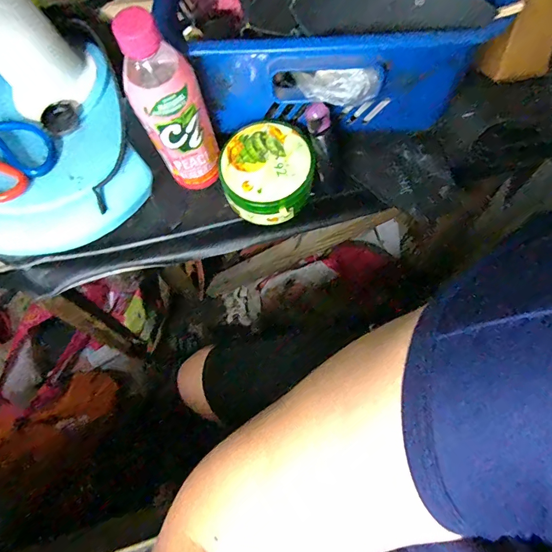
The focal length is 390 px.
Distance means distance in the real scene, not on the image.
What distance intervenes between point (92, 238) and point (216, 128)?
0.618ft

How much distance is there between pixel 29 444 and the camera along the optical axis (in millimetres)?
837

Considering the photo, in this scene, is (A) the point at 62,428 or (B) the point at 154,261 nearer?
(B) the point at 154,261

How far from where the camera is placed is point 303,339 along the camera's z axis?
1.083 metres

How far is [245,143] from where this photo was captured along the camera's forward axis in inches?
16.41

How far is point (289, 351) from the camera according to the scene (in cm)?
108.7

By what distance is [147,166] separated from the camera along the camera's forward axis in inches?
17.30

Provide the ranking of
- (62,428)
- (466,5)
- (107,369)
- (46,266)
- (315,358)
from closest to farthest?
(466,5), (46,266), (62,428), (107,369), (315,358)

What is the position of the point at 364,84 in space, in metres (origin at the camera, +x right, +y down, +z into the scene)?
(0.081, -0.176, 0.356)

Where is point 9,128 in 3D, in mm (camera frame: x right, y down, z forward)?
(-297, -165, 426)

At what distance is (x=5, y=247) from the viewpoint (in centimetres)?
41.7

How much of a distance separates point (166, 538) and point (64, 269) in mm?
343

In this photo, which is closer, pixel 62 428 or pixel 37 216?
pixel 37 216

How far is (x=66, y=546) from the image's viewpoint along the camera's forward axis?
0.801 meters

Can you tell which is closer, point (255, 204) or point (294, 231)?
point (255, 204)

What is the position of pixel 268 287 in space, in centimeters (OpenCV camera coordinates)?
(-1.9, 3.3, 105.8)

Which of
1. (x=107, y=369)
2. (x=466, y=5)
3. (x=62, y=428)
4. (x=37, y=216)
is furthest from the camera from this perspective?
(x=107, y=369)

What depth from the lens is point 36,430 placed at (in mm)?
842

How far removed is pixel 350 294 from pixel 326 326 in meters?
0.117

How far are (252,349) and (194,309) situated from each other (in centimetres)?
20.0

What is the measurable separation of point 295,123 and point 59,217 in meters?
0.278

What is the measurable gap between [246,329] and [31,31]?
2.713ft

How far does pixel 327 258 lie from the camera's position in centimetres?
99.3
